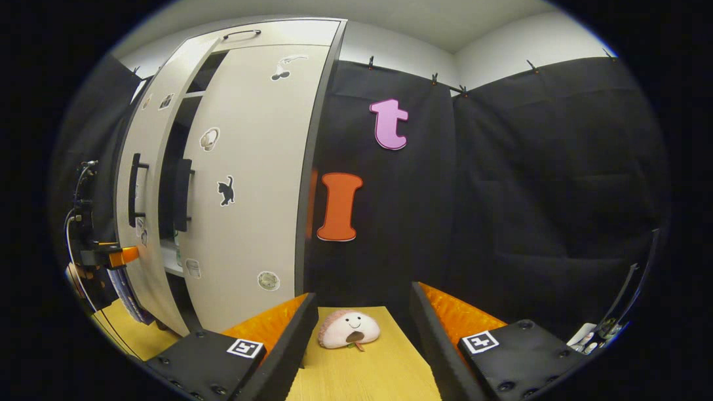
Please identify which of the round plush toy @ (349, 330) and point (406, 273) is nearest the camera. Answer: round plush toy @ (349, 330)
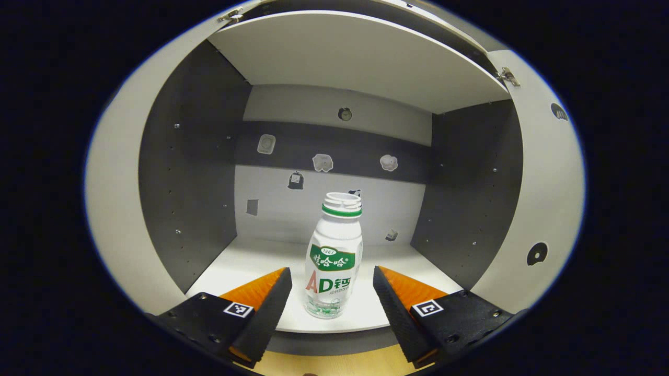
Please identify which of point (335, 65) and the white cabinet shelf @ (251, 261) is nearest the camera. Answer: point (335, 65)
